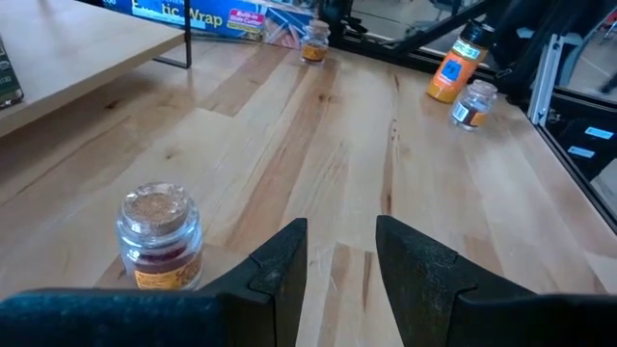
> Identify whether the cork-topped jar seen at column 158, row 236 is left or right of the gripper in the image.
left
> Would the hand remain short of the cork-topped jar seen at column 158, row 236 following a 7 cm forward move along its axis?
no
